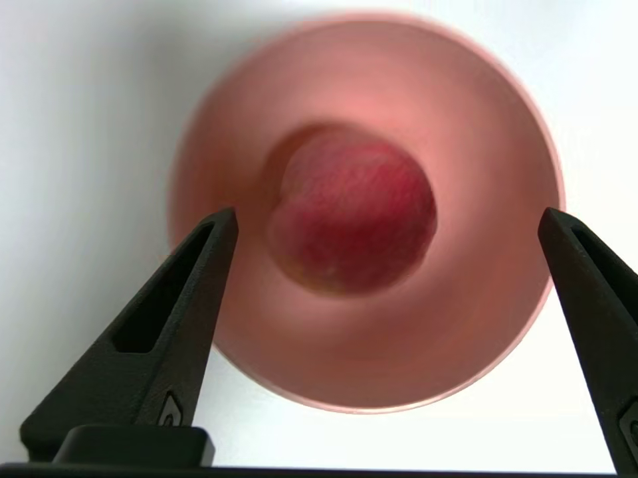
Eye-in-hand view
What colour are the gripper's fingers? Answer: The gripper's fingers are black.
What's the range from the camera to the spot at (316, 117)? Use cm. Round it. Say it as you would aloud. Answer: twenty centimetres
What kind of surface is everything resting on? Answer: A plain white surface
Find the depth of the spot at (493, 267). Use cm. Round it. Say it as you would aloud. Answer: nineteen centimetres
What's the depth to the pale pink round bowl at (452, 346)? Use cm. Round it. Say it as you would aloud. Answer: eighteen centimetres
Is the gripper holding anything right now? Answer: No, its jaws are open and empty
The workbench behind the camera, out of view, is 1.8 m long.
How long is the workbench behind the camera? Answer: 1.8 m
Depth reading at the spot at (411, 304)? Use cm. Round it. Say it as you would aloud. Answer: twenty centimetres
